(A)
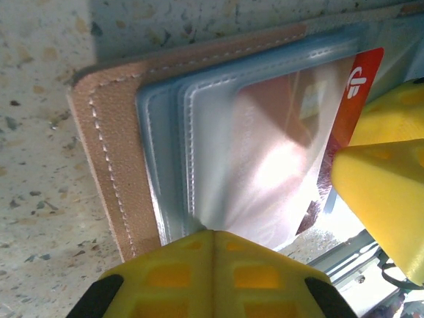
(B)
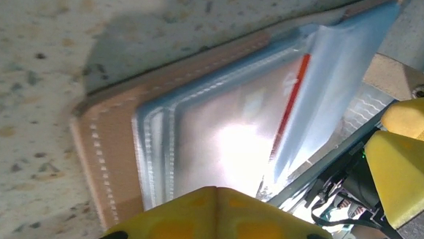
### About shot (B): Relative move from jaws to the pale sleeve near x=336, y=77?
5.6 centimetres to the right, 2.1 centimetres up, 5.7 centimetres forward.

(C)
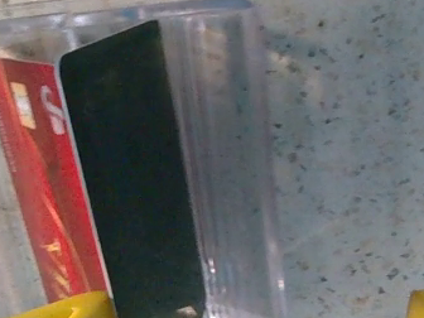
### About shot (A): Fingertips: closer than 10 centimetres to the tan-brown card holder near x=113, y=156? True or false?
True.

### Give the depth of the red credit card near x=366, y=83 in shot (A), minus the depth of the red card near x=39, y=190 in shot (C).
-3.1 centimetres.

